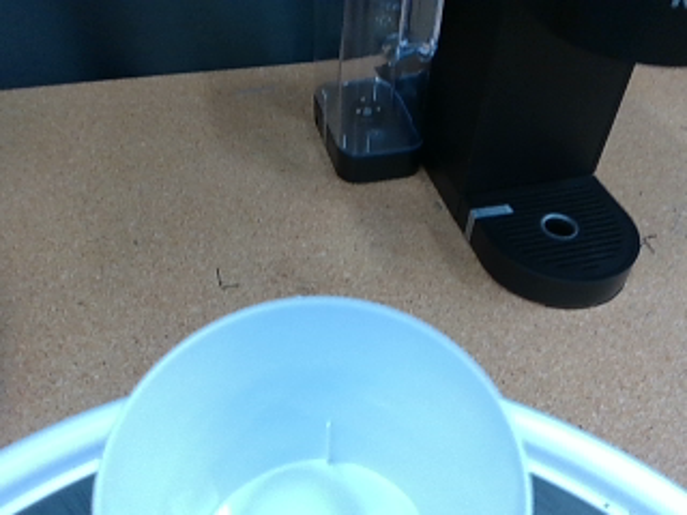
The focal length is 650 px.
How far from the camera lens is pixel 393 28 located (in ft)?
1.474

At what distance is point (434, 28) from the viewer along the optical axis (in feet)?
1.435

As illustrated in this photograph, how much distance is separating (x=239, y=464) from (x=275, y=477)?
0.014 m

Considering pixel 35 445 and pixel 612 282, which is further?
pixel 612 282

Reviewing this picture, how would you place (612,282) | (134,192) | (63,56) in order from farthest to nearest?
1. (63,56)
2. (134,192)
3. (612,282)

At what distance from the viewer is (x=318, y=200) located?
554 mm

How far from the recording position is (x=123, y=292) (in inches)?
18.56

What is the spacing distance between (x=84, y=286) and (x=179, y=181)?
0.429ft

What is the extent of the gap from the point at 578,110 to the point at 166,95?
0.392 m

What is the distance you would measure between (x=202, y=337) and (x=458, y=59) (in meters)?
0.404

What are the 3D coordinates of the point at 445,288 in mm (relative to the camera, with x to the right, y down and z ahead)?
(68, 24, 489)

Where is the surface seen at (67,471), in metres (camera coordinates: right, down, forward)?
(-0.081, 0.061, 0.188)

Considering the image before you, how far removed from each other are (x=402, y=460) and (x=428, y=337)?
5.0cm

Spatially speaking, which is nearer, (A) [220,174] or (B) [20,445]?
(B) [20,445]

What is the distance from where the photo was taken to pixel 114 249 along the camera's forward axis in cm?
50.1

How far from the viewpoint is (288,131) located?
621 millimetres

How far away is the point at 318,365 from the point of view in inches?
5.97

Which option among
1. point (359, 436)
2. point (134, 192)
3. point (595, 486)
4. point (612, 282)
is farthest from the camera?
point (134, 192)

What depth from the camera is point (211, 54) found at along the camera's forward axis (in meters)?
0.688

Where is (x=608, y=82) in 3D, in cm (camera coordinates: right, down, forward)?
(18.4, -12.6, 47.8)

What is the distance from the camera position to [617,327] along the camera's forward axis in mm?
470

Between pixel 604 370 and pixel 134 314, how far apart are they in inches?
12.70
